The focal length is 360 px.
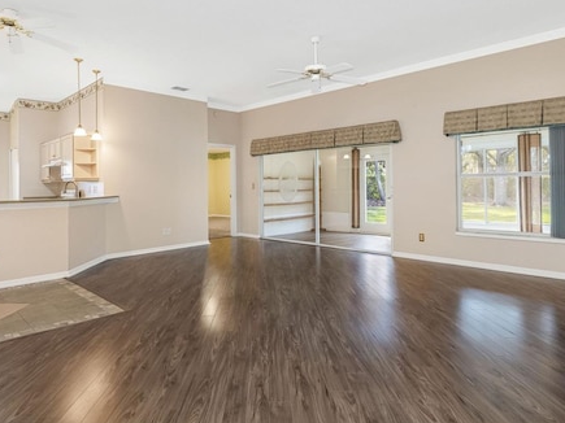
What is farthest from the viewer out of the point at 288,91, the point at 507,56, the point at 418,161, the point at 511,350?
the point at 288,91

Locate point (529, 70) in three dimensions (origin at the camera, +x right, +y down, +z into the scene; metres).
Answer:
(3.06, -1.78, 4.75)

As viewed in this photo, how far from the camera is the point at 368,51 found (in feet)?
16.2

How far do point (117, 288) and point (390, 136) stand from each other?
449 cm

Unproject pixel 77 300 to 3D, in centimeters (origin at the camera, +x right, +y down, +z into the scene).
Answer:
(-210, 90, 360)

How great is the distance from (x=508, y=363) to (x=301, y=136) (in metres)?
5.24

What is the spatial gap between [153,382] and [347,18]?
386 cm

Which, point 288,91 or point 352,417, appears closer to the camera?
point 352,417

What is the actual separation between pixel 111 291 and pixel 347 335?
2.62 metres

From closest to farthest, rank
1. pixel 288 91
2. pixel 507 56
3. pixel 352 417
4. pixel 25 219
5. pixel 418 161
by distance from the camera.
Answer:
1. pixel 352 417
2. pixel 25 219
3. pixel 507 56
4. pixel 418 161
5. pixel 288 91

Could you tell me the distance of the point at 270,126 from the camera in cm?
764

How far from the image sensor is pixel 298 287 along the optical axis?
167 inches

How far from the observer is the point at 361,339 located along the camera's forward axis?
284 cm

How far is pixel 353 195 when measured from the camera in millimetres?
6832

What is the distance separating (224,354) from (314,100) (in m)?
5.47

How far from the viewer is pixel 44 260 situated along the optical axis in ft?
14.1

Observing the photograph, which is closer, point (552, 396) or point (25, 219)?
point (552, 396)

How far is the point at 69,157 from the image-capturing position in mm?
5662

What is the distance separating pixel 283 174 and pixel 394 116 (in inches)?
107

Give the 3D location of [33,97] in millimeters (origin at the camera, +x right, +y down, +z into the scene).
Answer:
(-4779, -2177, 6487)

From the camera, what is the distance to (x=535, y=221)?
500cm

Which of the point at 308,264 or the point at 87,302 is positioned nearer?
the point at 87,302

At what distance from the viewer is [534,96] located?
15.6 feet
